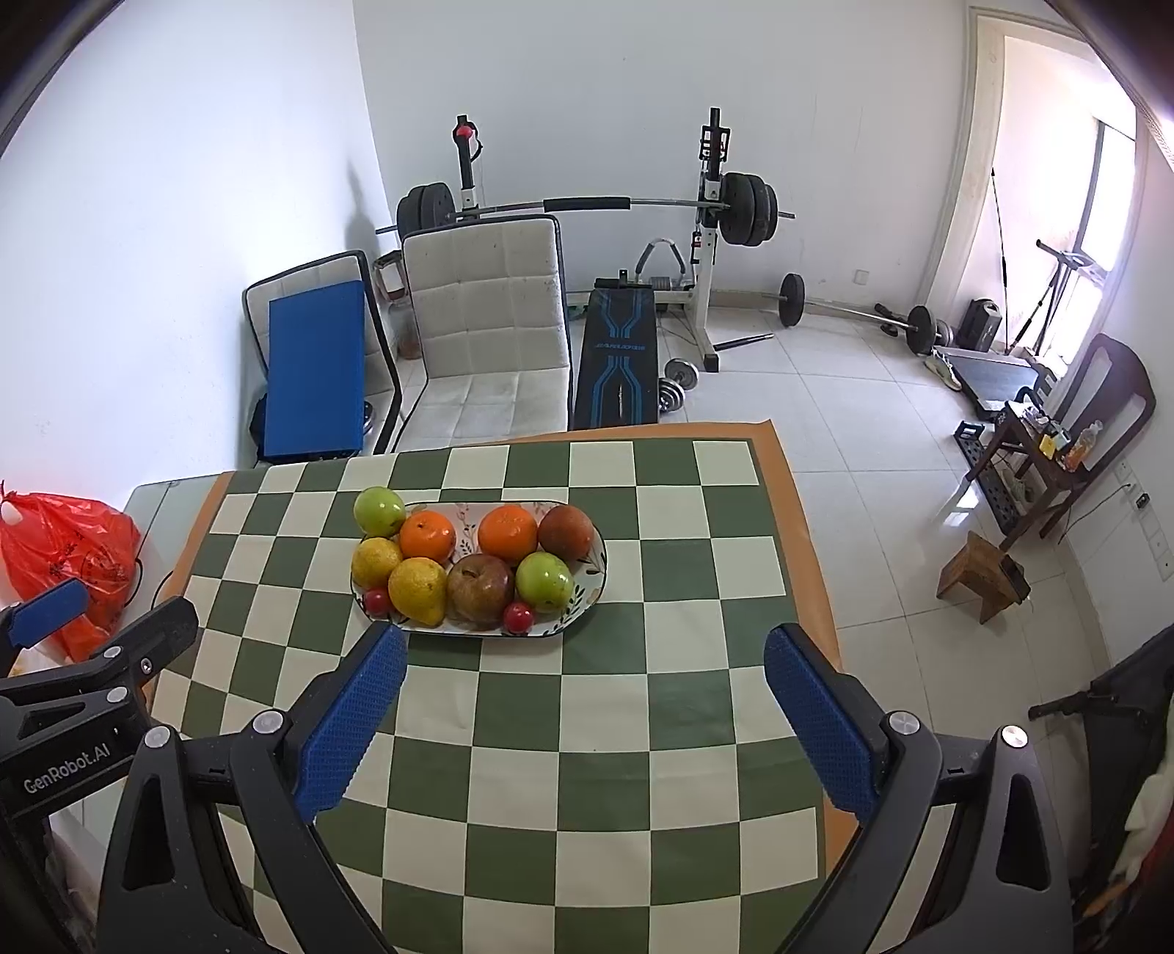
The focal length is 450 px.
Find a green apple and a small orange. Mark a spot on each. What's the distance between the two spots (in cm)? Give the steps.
Green apple: pixel (544, 581), depth ~ 40.7 cm
Small orange: pixel (507, 531), depth ~ 44.3 cm
Offset in the image plane ~ 5.8 cm
Depth offset = 44.3 - 40.7 = 3.6 cm
Distance = sqrt(offset in the image plane**2 + depth offset**2) = sqrt(5.8**2 + 3.6**2) = 6.8 cm
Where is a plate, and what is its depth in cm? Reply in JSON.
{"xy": [588, 571], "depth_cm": 45.5}
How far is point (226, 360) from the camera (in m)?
0.896
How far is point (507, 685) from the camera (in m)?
0.401
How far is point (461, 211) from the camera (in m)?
1.551
